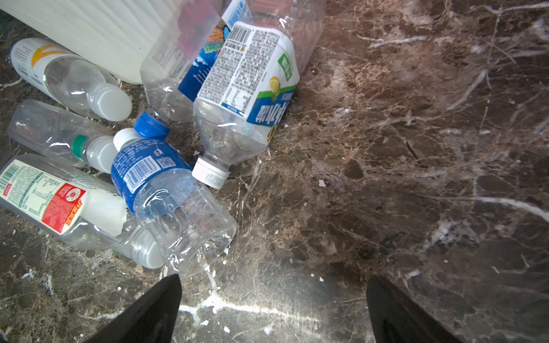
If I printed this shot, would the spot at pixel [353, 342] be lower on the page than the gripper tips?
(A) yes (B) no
(A) yes
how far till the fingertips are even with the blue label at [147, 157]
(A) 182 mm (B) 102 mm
(B) 102 mm
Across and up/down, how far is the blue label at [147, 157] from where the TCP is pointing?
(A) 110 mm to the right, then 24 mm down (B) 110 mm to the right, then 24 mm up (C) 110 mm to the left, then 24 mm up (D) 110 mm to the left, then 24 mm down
(C) 110 mm to the left, then 24 mm up
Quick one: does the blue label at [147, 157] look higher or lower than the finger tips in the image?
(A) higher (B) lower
(A) higher
